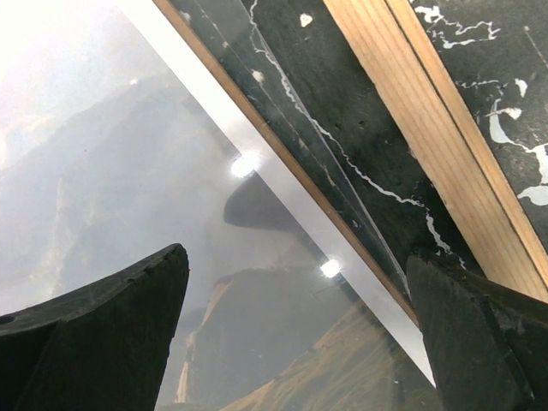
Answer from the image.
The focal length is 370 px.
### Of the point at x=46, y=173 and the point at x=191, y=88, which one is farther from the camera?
the point at x=46, y=173

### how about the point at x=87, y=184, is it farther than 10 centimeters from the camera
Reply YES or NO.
YES

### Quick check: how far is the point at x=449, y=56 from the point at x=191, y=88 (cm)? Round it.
about 10 centimeters

